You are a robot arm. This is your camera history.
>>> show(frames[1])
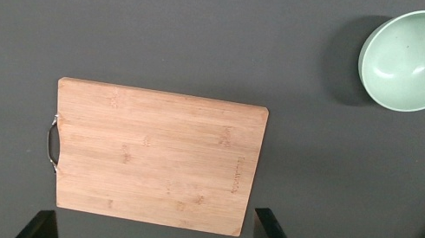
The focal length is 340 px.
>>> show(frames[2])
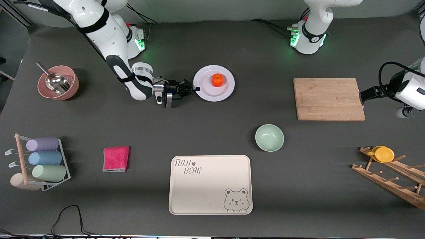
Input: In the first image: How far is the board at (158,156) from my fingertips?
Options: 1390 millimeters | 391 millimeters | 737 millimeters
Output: 391 millimeters
